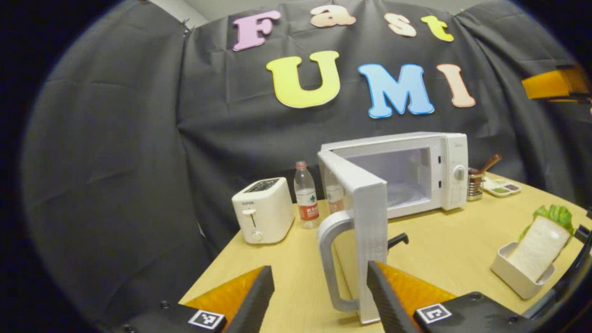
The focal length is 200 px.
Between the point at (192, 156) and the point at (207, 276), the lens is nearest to the point at (207, 276).
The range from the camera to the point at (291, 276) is 38.8 cm.
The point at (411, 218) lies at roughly 51.1 cm from the camera.
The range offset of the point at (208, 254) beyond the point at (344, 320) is 64.0 cm.
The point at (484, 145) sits 72.6 cm from the camera.
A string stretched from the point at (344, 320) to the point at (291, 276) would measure 18.5 cm.
